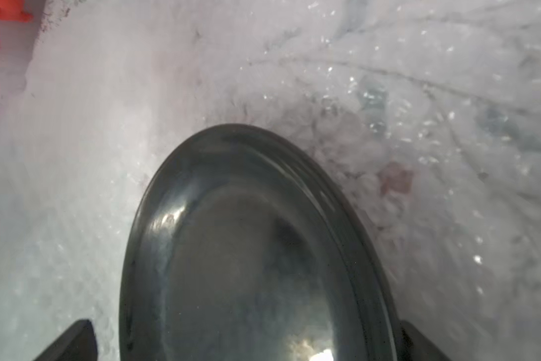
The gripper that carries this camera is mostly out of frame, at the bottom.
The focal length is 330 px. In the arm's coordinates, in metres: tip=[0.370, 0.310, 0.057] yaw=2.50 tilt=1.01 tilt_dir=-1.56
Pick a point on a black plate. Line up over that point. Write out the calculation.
Black plate: pixel (261, 333)
Going straight down, the gripper lands at: (298, 329)
Error right in the picture ≈ -0.017 m
Error up in the picture ≈ -0.004 m
Picture right, in the arm's axes = (cos(yaw), sin(yaw)) = (cos(2.50), sin(2.50)) = (-0.801, 0.598)
Picture up, in the arm's axes = (-sin(yaw), cos(yaw)) = (-0.598, -0.801)
Move = error right × picture right + error up × picture up = -0.017 × (-0.801, 0.598) + (-0.004) × (-0.598, -0.801) = (0.016, -0.007) m
Goal = tip + move = (0.370, 0.310) + (0.016, -0.007) = (0.386, 0.303) m
Distance to move = √(0.016² + (-0.007)²) = 0.017 m
Lined up before moving (within 0.02 m)? 0.017 < 0.02, so yes
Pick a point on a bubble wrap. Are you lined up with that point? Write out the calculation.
Bubble wrap: pixel (492, 76)
Going straight down, the gripper lands at: (298, 329)
Error right in the picture ≈ 0.063 m
Error up in the picture ≈ 0.071 m
Picture right, in the arm's axes = (cos(yaw), sin(yaw)) = (cos(2.50), sin(2.50)) = (-0.801, 0.598)
Picture up, in the arm's axes = (-sin(yaw), cos(yaw)) = (-0.598, -0.801)
Move = error right × picture right + error up × picture up = 0.063 × (-0.801, 0.598) + 0.071 × (-0.598, -0.801) = (-0.093, -0.019) m
Goal = tip + move = (0.370, 0.310) + (-0.093, -0.019) = (0.277, 0.291) m
Distance to move = √((-0.093)² + (-0.019)²) = 0.095 m
Lined up (within 0.02 m)? 0.095 ≥ 0.02, so no
